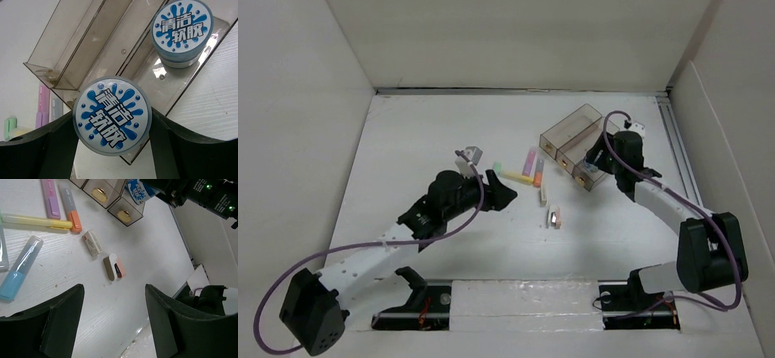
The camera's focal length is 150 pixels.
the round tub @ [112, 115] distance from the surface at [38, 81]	28 cm
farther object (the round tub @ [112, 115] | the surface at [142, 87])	the surface at [142, 87]
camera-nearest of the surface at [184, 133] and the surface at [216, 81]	the surface at [184, 133]
